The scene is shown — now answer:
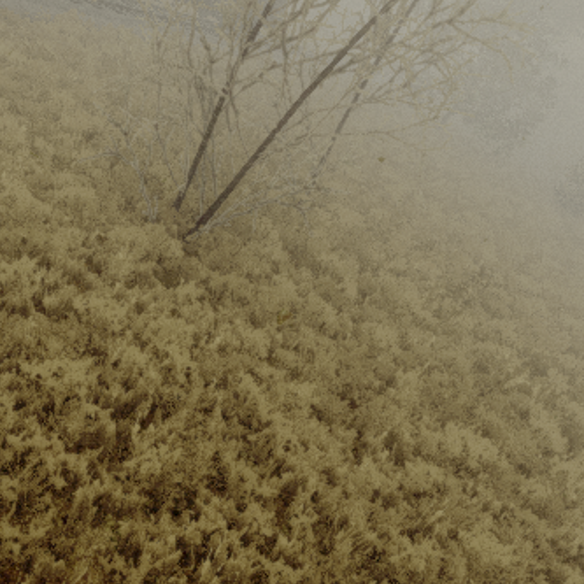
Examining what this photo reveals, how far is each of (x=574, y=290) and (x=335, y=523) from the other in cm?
1391

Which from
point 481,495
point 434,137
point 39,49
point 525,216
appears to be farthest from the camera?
point 434,137

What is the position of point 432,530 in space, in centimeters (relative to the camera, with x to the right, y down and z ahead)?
(162, 268, 687)

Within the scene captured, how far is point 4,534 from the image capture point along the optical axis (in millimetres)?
4365

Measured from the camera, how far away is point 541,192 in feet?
103

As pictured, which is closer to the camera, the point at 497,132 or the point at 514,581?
the point at 514,581

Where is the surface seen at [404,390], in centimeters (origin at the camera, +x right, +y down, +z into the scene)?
(169, 141, 870)

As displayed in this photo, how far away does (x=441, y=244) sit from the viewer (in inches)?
607

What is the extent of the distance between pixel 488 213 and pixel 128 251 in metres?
16.1

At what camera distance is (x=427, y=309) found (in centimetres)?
1130

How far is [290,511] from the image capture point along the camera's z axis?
629cm

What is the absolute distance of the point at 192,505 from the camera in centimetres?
594

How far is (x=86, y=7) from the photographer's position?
18.5 meters

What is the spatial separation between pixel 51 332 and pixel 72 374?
2.91 feet

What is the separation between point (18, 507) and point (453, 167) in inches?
941

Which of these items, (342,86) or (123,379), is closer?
(123,379)

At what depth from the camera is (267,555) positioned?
19.4 ft

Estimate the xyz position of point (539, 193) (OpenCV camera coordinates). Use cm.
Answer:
(1341, -549, 2987)

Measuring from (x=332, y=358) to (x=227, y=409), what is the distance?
1.94 metres

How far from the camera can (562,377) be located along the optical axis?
11133 millimetres

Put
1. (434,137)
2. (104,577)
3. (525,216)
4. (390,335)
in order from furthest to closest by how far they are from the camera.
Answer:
(434,137)
(525,216)
(390,335)
(104,577)

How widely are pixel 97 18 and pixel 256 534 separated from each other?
18.6m

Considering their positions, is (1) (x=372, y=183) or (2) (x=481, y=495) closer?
(2) (x=481, y=495)
